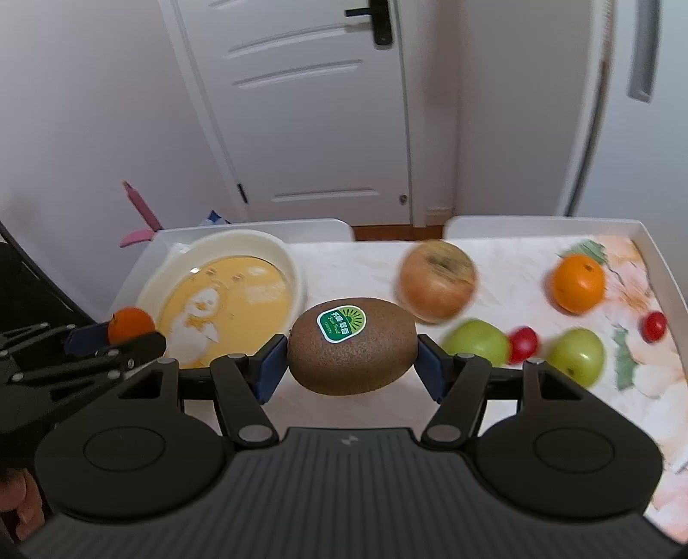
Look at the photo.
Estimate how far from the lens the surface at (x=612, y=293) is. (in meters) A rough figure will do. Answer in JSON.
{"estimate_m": 0.27}
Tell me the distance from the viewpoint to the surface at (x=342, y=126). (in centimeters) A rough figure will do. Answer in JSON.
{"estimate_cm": 115}
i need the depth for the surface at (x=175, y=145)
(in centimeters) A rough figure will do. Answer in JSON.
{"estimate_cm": 102}
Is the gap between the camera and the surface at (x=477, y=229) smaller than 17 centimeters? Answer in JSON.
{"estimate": false}
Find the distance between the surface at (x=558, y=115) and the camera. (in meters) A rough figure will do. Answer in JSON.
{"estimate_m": 0.33}
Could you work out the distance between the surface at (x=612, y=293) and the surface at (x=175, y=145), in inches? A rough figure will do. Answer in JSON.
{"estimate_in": 51}
